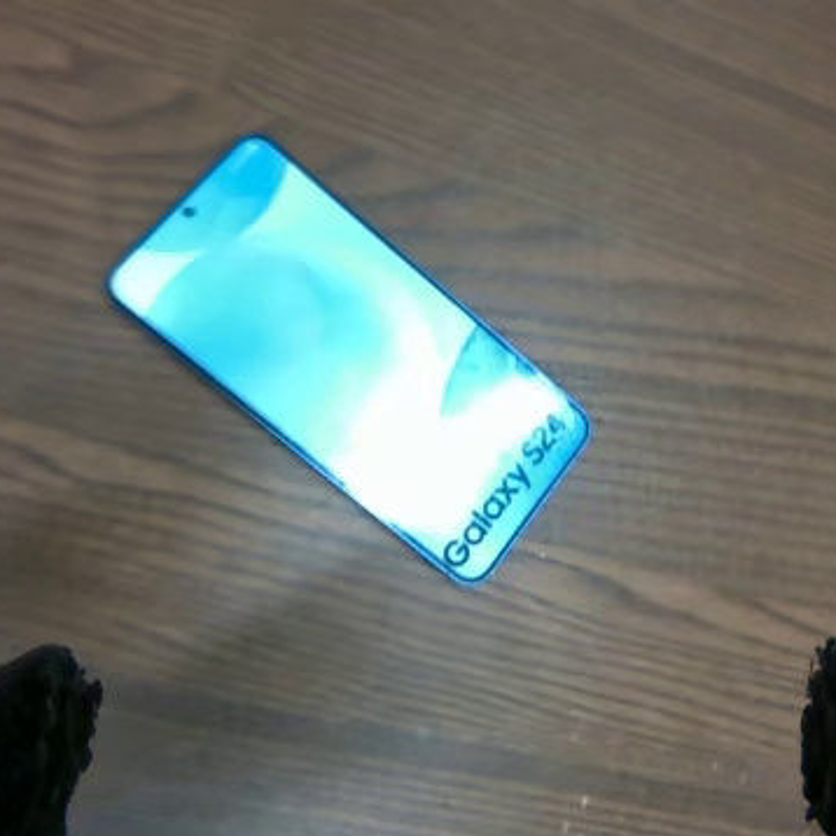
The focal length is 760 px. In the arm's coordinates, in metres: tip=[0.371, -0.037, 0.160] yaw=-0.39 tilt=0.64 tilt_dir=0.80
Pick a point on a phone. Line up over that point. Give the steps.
Phone: at (265, 281)
Where the gripper would land: (320, 584)
Gap right in the image ≈ -0.022 m
Gap up in the image ≈ 0.098 m
Image right, in the arm's axes = (cos(yaw), sin(yaw)) = (cos(-0.39), sin(-0.39)) = (0.925, -0.380)
Image up, in the arm's axes = (-sin(yaw), cos(yaw)) = (0.380, 0.925)
Move = gap right × image right + gap up × image up = -0.022 × (0.925, -0.380) + 0.098 × (0.380, 0.925) = (0.017, 0.099) m
New position = tip + move = (0.371, -0.037) + (0.017, 0.099) = (0.388, 0.062) m
Length of the move = √(0.017² + 0.099²) = 0.100 m
Lined up already (within 0.02 m)? 0.100 ≥ 0.02, so no
